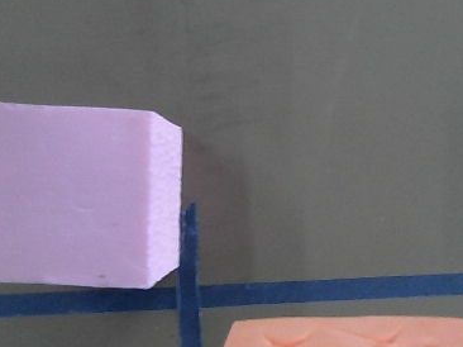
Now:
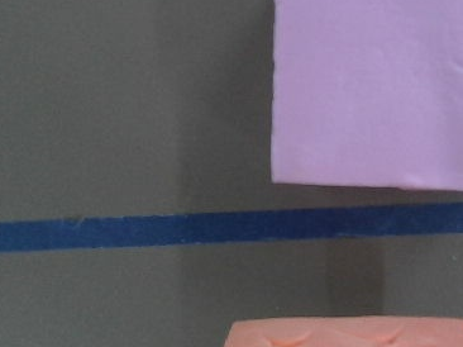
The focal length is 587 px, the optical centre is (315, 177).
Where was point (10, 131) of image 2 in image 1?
out of view
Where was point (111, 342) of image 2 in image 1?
out of view
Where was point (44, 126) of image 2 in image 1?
out of view
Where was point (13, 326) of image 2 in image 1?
out of view
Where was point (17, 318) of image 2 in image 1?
out of view
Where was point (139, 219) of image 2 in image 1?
out of view
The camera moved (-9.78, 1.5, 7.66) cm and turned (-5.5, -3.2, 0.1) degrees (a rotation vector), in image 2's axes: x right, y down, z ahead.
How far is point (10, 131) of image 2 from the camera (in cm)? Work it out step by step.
In image 1: out of view, so can't triangulate
Depth by eye: about 18.4 cm
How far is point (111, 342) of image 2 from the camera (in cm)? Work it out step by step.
In image 1: out of view, so can't triangulate
Depth by eye: about 18.9 cm
